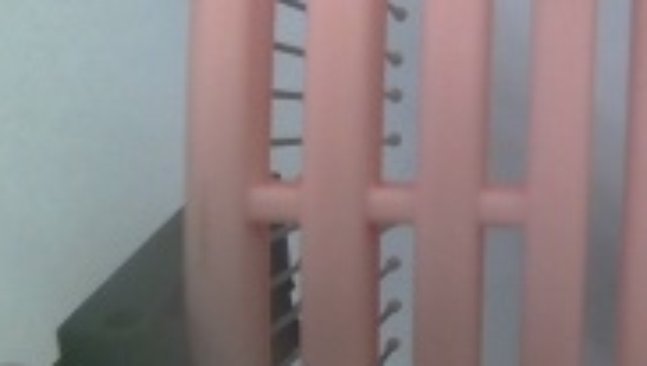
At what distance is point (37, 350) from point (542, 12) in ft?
0.462

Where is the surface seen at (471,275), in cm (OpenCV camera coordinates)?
(1.2, 0.7, 6.1)

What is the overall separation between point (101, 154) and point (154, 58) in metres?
0.023

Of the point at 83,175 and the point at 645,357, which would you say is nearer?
the point at 645,357

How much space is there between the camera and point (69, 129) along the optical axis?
6.89 inches

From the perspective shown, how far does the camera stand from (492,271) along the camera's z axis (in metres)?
0.150

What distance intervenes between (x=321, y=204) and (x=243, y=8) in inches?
0.74

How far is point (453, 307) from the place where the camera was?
2.42 inches

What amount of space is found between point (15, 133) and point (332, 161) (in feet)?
0.431

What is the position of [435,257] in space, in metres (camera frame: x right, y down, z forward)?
(0.009, 0.006, 0.062)

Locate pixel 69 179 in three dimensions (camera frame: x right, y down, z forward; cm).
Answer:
(-5.1, -0.1, 17.4)

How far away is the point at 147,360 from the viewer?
2.82 inches

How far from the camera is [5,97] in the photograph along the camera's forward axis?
7.06 inches

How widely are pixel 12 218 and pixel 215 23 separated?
12.1cm

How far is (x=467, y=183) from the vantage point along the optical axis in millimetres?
61

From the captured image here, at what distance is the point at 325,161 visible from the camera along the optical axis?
0.206 feet

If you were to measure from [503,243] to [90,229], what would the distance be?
0.084m

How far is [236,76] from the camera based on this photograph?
6.9cm

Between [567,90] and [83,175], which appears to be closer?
[567,90]

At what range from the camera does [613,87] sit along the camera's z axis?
5.91 inches
